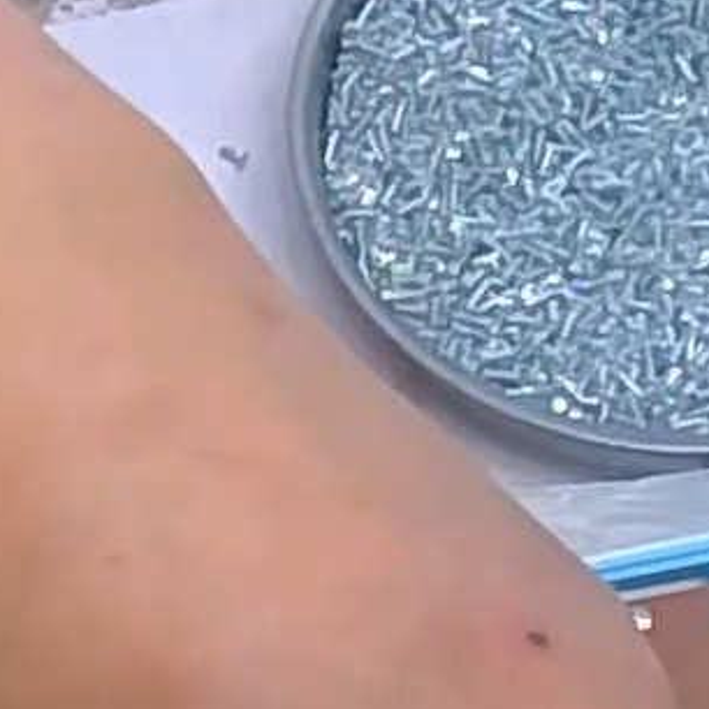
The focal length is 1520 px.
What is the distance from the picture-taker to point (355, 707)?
0.473 feet

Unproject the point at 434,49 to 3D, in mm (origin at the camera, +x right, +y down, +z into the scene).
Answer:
(15, -58, 285)

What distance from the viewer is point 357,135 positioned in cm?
28.5

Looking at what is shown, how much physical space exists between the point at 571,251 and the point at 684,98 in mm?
40

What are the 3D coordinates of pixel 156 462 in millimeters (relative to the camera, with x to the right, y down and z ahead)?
(-20, 11, 159)

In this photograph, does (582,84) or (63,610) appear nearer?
(63,610)

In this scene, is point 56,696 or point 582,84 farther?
point 582,84

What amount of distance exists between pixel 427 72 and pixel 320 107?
0.072 feet

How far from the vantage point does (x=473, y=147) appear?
27.9 centimetres

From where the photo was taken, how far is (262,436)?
0.540 feet

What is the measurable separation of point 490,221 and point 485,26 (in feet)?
0.130

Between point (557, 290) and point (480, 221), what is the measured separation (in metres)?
0.020

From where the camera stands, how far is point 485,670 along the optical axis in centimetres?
15.0

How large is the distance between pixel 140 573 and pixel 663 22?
177mm

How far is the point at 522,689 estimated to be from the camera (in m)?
0.150

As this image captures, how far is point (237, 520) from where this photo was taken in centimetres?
15.7

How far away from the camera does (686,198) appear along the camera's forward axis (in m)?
0.269

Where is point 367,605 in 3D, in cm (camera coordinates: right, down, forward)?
(0.1, 2.5, 15.1)

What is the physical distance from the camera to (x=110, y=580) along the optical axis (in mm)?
151
